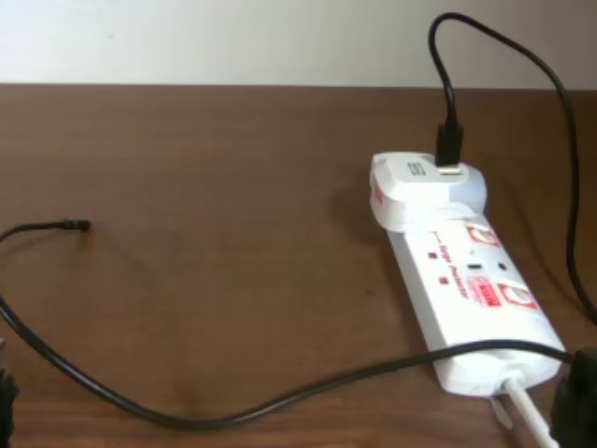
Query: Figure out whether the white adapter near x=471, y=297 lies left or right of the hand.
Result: It's right for the white adapter near x=471, y=297.
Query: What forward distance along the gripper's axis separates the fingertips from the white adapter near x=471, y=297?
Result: Close to 18.8 centimetres.
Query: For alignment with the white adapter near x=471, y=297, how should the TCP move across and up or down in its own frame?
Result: Move the gripper 9.9 centimetres to the right and 13.1 centimetres down.
